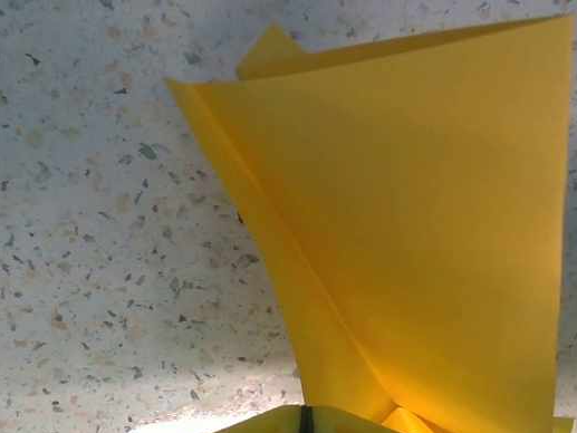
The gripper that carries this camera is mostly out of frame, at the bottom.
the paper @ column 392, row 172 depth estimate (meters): 0.085
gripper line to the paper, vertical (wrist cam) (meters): up by 0.051
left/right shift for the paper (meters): right by 0.016
